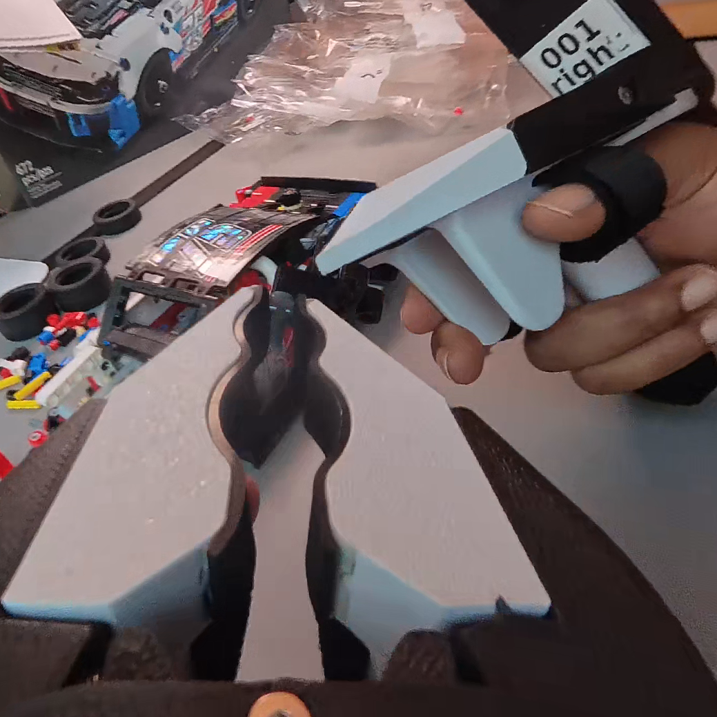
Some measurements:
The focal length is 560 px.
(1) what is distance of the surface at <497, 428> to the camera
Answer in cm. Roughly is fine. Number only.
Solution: 26
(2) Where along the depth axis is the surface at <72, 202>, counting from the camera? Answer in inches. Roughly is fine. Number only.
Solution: 21
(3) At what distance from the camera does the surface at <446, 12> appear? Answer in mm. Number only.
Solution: 531
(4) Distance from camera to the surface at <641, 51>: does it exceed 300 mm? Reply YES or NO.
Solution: NO
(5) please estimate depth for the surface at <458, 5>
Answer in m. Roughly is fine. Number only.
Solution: 0.53
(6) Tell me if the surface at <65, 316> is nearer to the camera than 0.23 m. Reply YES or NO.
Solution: NO
